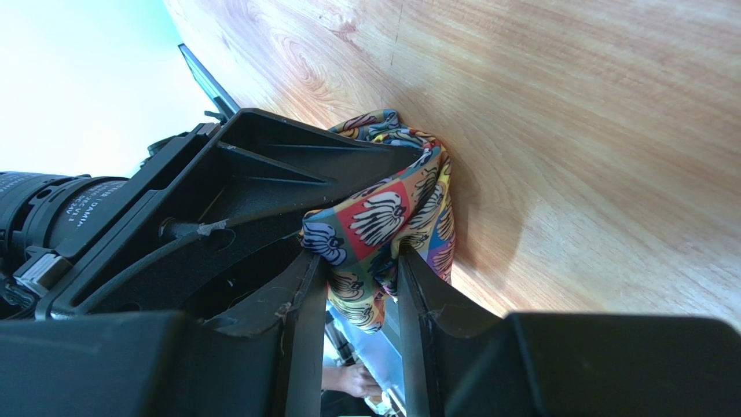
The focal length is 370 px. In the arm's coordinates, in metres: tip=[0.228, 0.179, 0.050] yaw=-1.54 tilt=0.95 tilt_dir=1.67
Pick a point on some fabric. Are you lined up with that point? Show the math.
Fabric: at (397, 215)
Where the gripper would land if lowered vertically: (445, 199)
Gap right in the image ≈ 0.008 m, ignoring height (the point only appears left of the landing spot because of the viewpoint)
Gap up in the image ≈ 0.027 m, ignoring height (the point only appears below the landing spot because of the viewpoint)
Image right, in the arm's axes = (cos(yaw), sin(yaw)) = (cos(-1.54), sin(-1.54)) = (0.031, -1.000)
Image up, in the arm's axes = (-sin(yaw), cos(yaw)) = (1.000, 0.031)
Move = gap right · image right + gap up · image up = 0.008 · (0.031, -1.000) + 0.027 · (1.000, 0.031) = (0.027, -0.007) m
Target = tip + move = (0.228, 0.179) + (0.027, -0.007) = (0.255, 0.172) m
Length of the move = √(0.027² + (-0.007)²) = 0.028 m
Lined up (within 0.02 m)? 0.028 ≥ 0.02, so no
